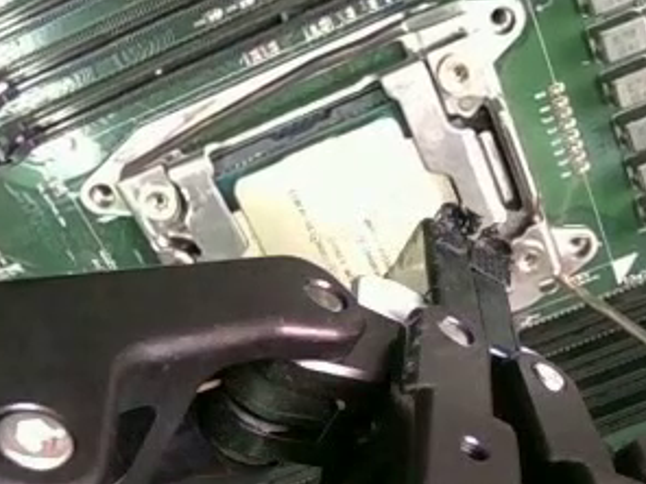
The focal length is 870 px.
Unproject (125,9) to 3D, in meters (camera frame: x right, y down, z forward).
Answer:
(-0.039, -0.046, 0.179)

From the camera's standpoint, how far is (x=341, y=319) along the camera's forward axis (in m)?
0.11

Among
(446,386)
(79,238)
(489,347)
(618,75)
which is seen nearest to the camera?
(446,386)

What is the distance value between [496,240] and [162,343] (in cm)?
8.9

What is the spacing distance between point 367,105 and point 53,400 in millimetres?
121

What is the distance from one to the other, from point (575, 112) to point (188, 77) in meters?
0.08

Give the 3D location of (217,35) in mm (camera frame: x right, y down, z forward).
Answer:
(-21, -41, 181)

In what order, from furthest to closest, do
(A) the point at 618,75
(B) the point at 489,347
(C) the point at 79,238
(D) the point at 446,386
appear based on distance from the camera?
(C) the point at 79,238 > (A) the point at 618,75 > (B) the point at 489,347 > (D) the point at 446,386

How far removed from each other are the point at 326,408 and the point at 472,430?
0.074 ft

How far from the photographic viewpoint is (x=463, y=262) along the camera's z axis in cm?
15.0

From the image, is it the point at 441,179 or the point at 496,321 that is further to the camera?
the point at 441,179

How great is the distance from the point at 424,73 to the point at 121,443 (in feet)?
0.36

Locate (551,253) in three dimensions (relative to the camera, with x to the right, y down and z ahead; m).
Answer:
(0.053, 0.003, 0.197)

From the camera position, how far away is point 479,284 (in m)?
0.15

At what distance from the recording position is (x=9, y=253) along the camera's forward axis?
203 mm

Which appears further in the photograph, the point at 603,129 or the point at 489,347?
the point at 603,129

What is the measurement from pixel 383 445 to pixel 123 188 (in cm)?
11.0

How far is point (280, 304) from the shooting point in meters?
0.11

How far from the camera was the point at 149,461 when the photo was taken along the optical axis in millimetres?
97

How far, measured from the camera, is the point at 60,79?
18.4cm

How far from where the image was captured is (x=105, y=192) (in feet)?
0.65

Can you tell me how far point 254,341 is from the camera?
0.10 metres
